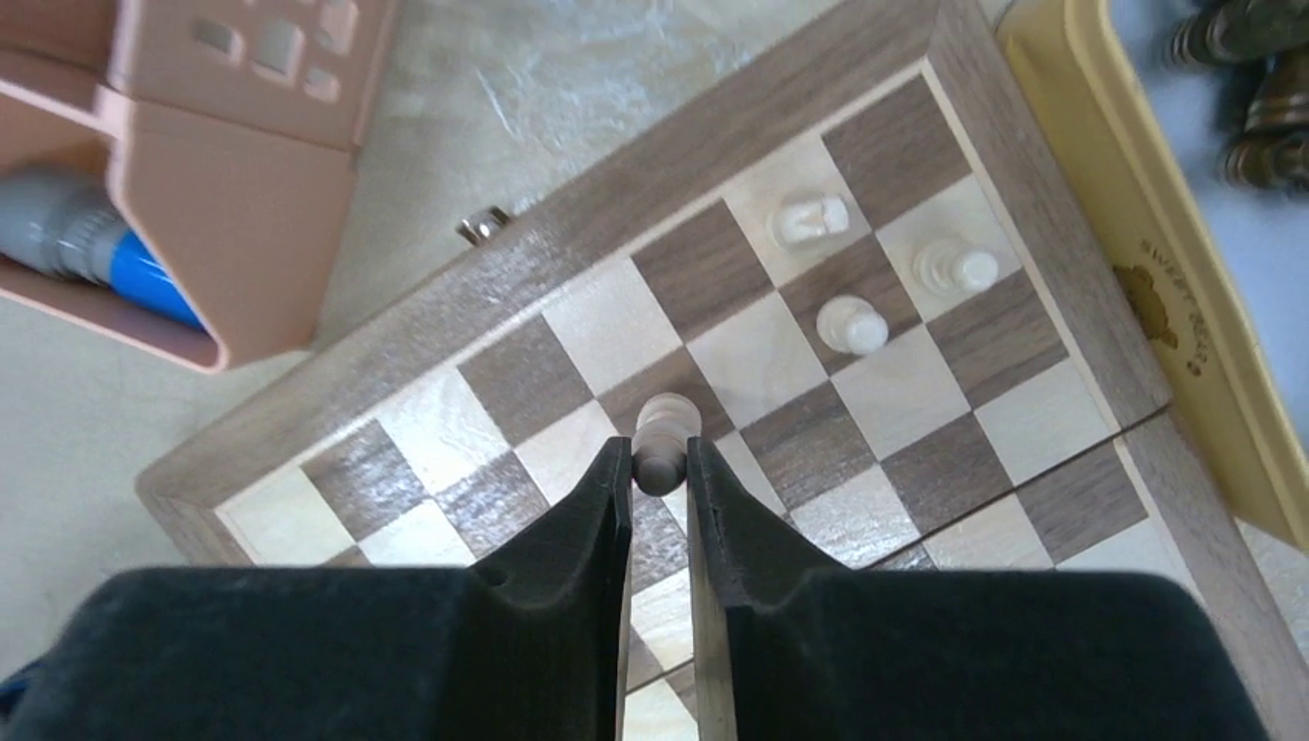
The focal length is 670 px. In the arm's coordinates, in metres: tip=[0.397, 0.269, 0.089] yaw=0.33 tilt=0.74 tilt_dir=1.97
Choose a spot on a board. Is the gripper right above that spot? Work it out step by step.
Board: pixel (934, 451)
Where the gripper would land: (669, 417)
Offset right in the picture ≈ 0.077 m
Offset up in the picture ≈ -0.014 m
Picture right, in the arm's axes = (cos(yaw), sin(yaw)) = (cos(0.33), sin(0.33)) = (0.946, 0.324)
Picture up, in the arm's axes = (-sin(yaw), cos(yaw)) = (-0.324, 0.946)
Move = offset right × picture right + offset up × picture up = 0.077 × (0.946, 0.324) + (-0.014) × (-0.324, 0.946) = (0.077, 0.012) m
Goal = tip + move = (0.397, 0.269) + (0.077, 0.012) = (0.474, 0.281) m
Distance to move = √(0.077² + 0.012²) = 0.078 m
Lined up (within 0.02 m)? 0.078 ≥ 0.02, so no
